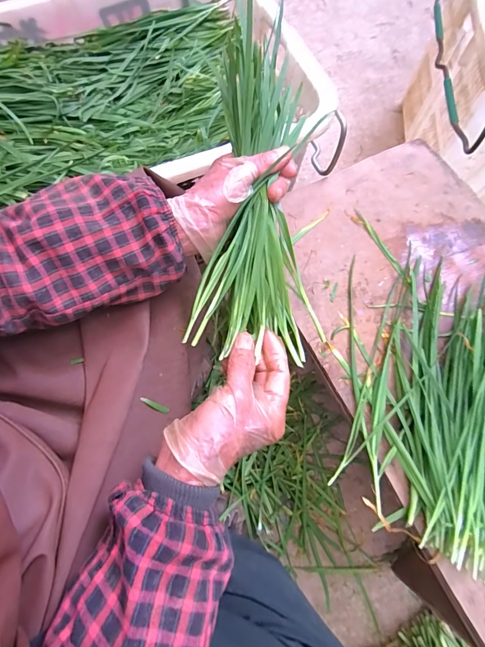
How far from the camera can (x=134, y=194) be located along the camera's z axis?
30.7 cm

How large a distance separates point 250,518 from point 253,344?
15.76 inches

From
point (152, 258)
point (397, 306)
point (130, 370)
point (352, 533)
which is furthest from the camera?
point (352, 533)

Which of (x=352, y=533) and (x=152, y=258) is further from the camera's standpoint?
(x=352, y=533)

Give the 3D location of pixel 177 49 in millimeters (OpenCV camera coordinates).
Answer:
(-121, -514, 600)

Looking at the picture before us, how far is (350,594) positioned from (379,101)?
1092 mm

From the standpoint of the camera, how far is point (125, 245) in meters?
0.31

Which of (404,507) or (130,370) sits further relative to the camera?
(404,507)

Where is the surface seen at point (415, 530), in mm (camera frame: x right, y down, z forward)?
(182, 217, 414)

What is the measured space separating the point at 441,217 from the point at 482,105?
0.22 m

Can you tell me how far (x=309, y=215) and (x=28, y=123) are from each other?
1.595 feet

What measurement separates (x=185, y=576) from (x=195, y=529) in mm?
28

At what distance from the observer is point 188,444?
0.28m

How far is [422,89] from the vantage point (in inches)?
30.90

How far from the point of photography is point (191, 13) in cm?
59.1

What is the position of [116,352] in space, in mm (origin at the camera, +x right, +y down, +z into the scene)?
(-138, 29, 377)

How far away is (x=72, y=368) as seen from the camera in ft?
1.27

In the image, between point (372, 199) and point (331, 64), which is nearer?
point (372, 199)

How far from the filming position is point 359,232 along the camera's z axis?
529 mm

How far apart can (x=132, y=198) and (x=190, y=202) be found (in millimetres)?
55

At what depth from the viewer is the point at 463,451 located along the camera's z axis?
410mm

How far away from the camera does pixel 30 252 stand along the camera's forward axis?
28.7 centimetres

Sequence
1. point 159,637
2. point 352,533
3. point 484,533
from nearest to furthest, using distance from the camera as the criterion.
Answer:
point 159,637
point 484,533
point 352,533
